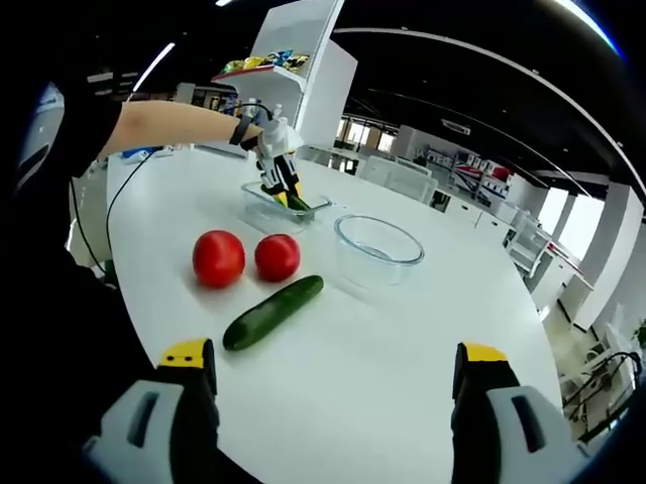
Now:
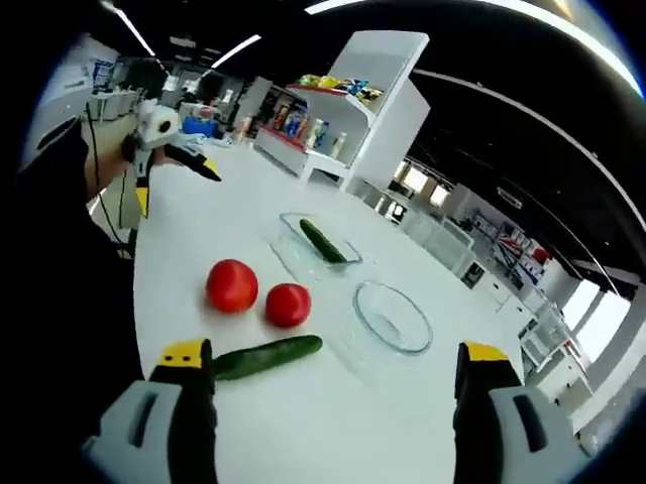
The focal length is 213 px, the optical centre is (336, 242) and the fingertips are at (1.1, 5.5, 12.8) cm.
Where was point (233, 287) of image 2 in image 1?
[221, 257]
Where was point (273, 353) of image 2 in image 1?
[280, 304]
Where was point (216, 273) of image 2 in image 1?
[200, 248]
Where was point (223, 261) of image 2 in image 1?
[205, 235]
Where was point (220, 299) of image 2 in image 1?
[211, 272]
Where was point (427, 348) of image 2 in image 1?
[422, 257]
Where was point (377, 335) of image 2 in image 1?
[372, 256]
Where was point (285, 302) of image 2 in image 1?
[275, 253]
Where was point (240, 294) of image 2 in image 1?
[229, 261]
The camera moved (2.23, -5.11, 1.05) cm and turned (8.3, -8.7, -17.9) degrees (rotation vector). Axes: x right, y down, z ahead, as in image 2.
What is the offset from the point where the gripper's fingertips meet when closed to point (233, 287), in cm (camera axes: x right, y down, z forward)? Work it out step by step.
In image 1: (221, 257)
Lens distortion: too large to triangulate
Estimated depth ≈ 24.0 cm
Right of the camera ≈ -12.8 cm
Down from the camera ≈ 5.6 cm
From the fingertips = (right, down, depth) − fingertips = (-12.8, 5.6, 24.0) − (1.1, 5.5, 12.8) = (-13.9, 0.1, 11.2) cm
Is that point where the fingertips would close? no
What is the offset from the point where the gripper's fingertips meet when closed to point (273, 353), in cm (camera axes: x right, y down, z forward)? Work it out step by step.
In image 1: (280, 304)
Lens distortion: too large to triangulate
Estimated depth ≈ 21.7 cm
Right of the camera ≈ -7.4 cm
Down from the camera ≈ 13.0 cm
From the fingertips = (right, down, depth) − fingertips = (-7.4, 13.0, 21.7) − (1.1, 5.5, 12.8) = (-8.5, 7.5, 8.9) cm
Is that point where the fingertips would close? no
